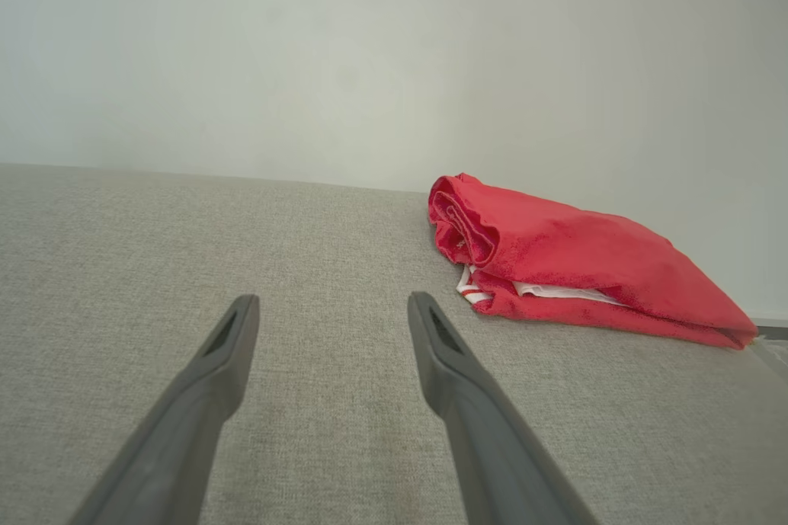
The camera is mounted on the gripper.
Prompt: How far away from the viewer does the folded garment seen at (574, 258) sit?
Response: 23.9 cm

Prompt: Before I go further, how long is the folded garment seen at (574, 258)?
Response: 22.2 cm

